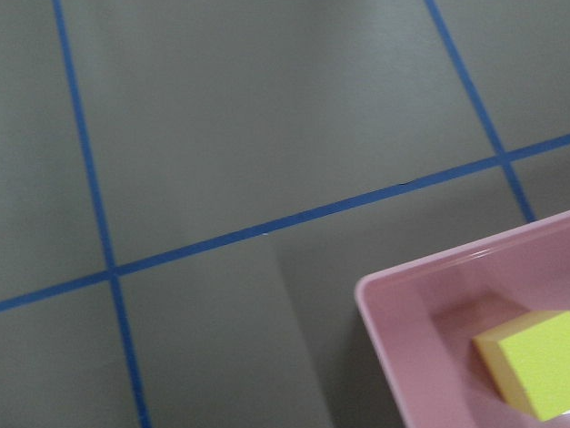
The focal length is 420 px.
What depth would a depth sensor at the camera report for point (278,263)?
The depth is 0.409 meters.
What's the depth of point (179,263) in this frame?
0.418 meters from the camera.
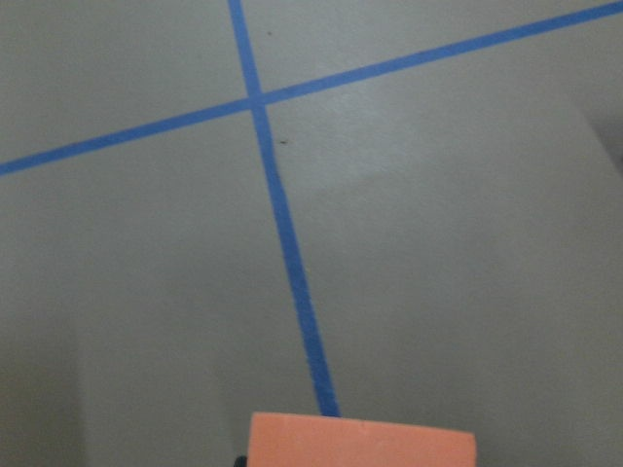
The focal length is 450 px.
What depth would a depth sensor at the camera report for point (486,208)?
The depth is 0.249 meters.
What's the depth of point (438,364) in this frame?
0.223 meters from the camera.
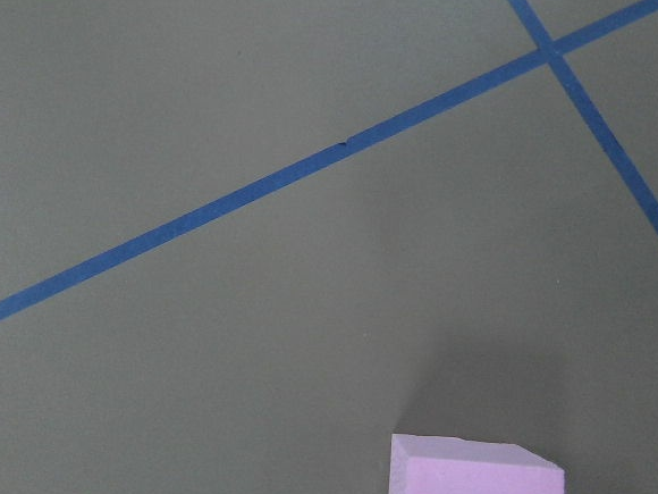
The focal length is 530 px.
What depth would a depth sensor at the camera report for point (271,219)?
The depth is 0.297 meters.
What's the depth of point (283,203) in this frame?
0.298 meters from the camera.
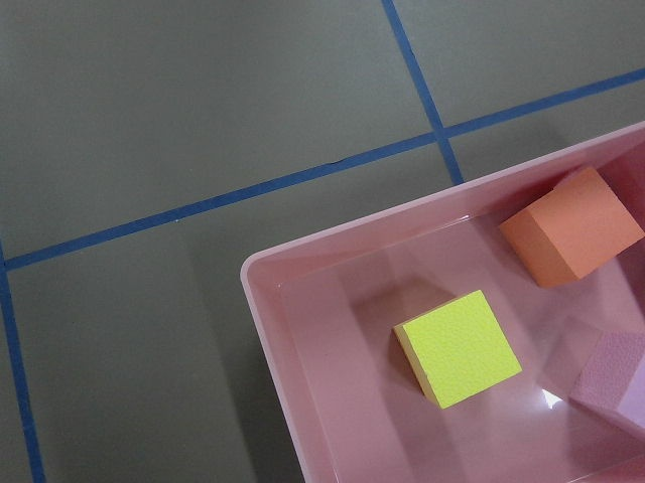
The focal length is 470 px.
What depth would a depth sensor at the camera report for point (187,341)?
The depth is 0.391 meters.
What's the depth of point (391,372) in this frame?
0.376 meters from the camera.
